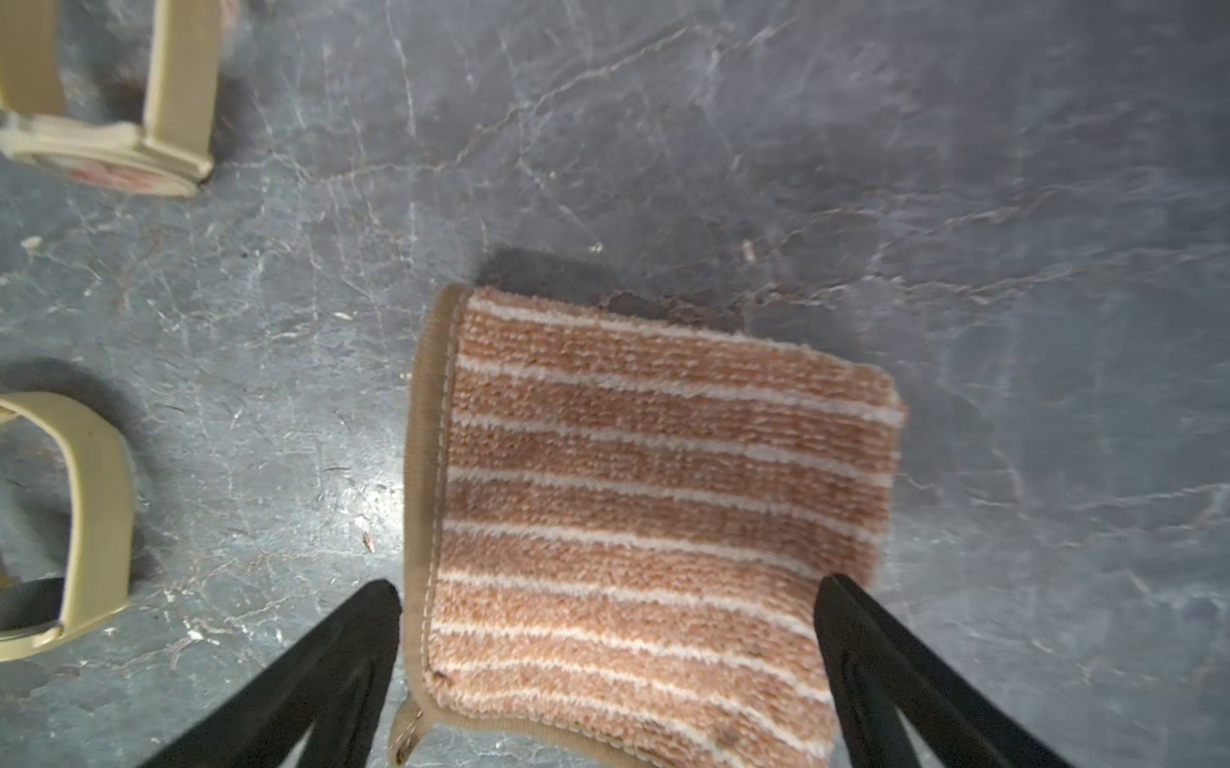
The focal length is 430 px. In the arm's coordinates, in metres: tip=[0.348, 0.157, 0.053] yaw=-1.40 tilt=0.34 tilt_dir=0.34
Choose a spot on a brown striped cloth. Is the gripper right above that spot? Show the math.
Brown striped cloth: at (655, 475)
Going straight down, the gripper lands at: (611, 585)
Offset right in the picture ≈ 0.010 m
Offset up in the picture ≈ 0.026 m
Picture right, in the arm's axes = (cos(yaw), sin(yaw)) = (cos(-1.40), sin(-1.40)) = (0.170, -0.985)
Picture up, in the arm's axes = (-sin(yaw), cos(yaw)) = (0.985, 0.170)
Move = offset right × picture right + offset up × picture up = 0.010 × (0.170, -0.985) + 0.026 × (0.985, 0.170) = (0.027, -0.005) m
Goal = tip + move = (0.348, 0.157) + (0.027, -0.005) = (0.375, 0.152) m
Distance to move = √(0.027² + (-0.005)²) = 0.027 m
Lined up (within 0.02 m)? 0.027 ≥ 0.02, so no
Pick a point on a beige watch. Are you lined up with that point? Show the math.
Beige watch: at (151, 158)
Going straight down, the gripper lands at: (611, 585)
Offset right in the picture ≈ -0.112 m
Offset up in the picture ≈ 0.096 m
Picture right, in the arm's axes = (cos(yaw), sin(yaw)) = (cos(-1.40), sin(-1.40)) = (0.170, -0.985)
Picture up, in the arm's axes = (-sin(yaw), cos(yaw)) = (0.985, 0.170)
Move = offset right × picture right + offset up × picture up = -0.112 × (0.170, -0.985) + 0.096 × (0.985, 0.170) = (0.076, 0.127) m
Goal = tip + move = (0.348, 0.157) + (0.076, 0.127) = (0.424, 0.284) m
Distance to move = √(0.076² + 0.127²) = 0.148 m
Lined up (within 0.02 m)? 0.148 ≥ 0.02, so no
